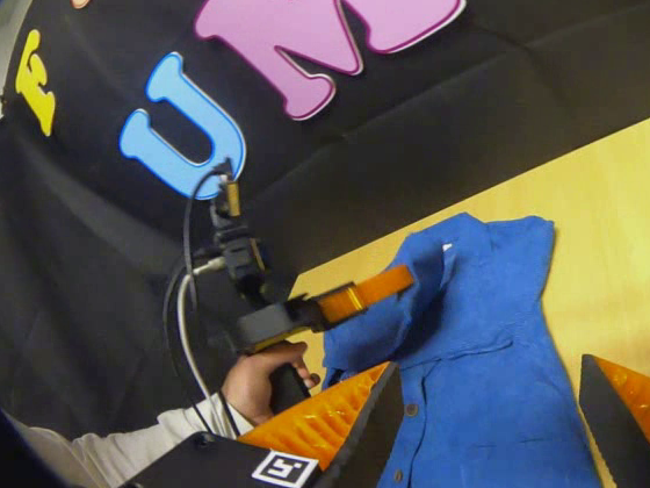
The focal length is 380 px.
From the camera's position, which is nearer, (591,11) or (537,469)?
(537,469)

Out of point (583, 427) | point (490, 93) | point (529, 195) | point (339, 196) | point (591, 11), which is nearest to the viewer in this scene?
point (583, 427)

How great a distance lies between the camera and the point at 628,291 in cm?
27.8

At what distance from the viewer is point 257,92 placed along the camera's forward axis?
0.586 meters

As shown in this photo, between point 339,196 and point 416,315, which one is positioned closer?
point 416,315

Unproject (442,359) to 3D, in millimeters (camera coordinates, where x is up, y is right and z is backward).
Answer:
(-164, 135, -425)

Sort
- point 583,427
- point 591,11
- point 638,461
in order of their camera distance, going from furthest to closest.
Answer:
point 591,11 → point 583,427 → point 638,461

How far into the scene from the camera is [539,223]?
16.95 inches

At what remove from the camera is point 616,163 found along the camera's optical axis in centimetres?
39.5

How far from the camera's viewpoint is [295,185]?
74.0cm

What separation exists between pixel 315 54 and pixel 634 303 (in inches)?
21.94

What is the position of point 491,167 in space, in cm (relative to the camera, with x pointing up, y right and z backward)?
(14.8, 27.8, -57.3)

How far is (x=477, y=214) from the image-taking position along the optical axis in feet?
1.927

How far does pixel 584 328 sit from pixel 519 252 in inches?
6.38

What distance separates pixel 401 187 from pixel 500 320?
0.364 meters

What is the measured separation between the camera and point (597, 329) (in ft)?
0.938

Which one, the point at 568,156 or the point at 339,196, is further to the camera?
the point at 339,196

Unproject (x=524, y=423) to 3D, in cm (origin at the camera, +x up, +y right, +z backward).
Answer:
(-20.2, 16.8, -28.2)

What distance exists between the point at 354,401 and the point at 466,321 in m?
0.356

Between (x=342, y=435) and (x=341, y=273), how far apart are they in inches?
29.11

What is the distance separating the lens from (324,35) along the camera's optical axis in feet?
1.515

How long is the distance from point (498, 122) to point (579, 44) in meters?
0.189

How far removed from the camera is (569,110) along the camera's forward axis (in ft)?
1.417
